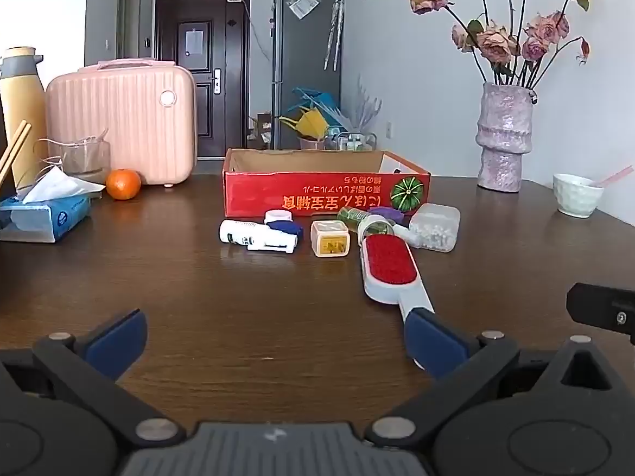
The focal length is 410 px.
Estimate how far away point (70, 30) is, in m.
2.482
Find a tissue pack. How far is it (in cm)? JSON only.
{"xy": [48, 220], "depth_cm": 48.3}
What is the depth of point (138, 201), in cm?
68.6
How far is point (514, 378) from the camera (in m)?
0.078
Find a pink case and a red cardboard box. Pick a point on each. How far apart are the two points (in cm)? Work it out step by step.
Pink case: at (141, 100), depth ≈ 71.1 cm
Red cardboard box: at (307, 184), depth ≈ 60.4 cm
Offset across the image ≈ 34.0 cm
Depth offset = 71.1 - 60.4 = 10.7 cm
Distance = √(offset across the image² + depth offset²) = √(34.0² + 10.7²) = 35.6 cm
